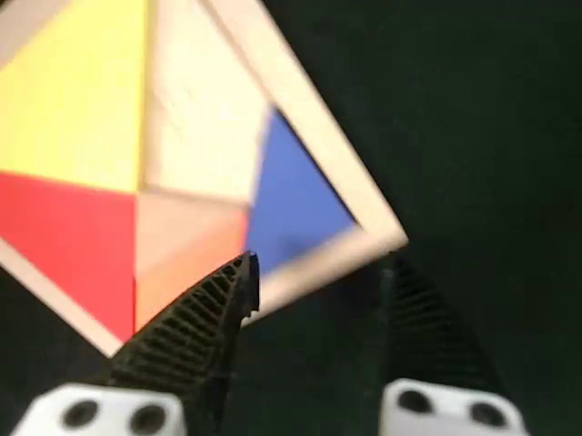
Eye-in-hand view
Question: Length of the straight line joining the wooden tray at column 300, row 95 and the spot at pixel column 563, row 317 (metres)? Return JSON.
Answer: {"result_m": 0.144}

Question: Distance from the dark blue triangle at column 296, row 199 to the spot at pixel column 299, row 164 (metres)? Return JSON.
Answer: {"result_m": 0.013}

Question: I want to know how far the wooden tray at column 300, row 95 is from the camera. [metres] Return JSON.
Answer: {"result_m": 0.130}

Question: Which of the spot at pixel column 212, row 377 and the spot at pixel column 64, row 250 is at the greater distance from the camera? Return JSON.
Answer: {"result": "spot at pixel column 64, row 250"}

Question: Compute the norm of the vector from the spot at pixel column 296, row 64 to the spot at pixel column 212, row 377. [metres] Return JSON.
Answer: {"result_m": 0.092}

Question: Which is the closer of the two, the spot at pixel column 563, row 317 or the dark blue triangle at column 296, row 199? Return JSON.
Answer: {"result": "dark blue triangle at column 296, row 199"}

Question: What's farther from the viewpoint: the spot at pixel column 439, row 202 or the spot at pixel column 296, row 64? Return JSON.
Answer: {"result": "spot at pixel column 439, row 202"}

